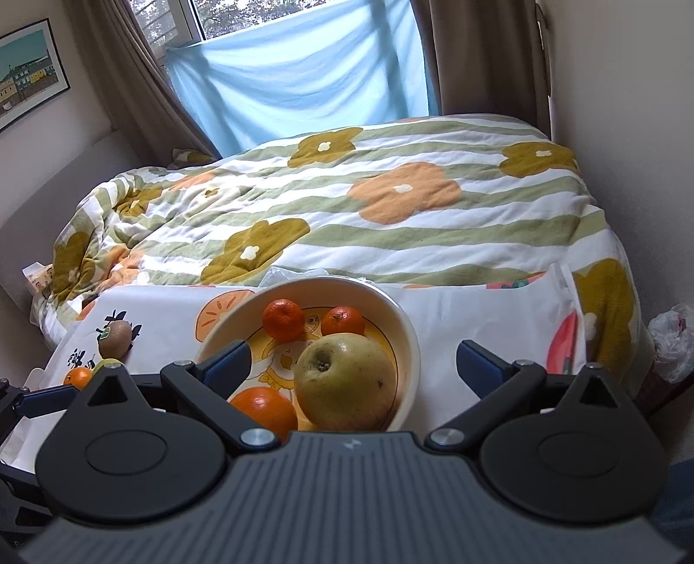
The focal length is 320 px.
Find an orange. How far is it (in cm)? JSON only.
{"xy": [283, 318], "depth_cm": 28.1}
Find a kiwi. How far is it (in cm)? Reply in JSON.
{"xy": [114, 339], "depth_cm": 32.3}
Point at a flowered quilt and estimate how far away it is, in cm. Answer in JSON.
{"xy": [451, 200], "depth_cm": 71.6}
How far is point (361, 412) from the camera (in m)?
0.184
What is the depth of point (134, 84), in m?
1.244
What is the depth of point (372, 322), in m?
0.279
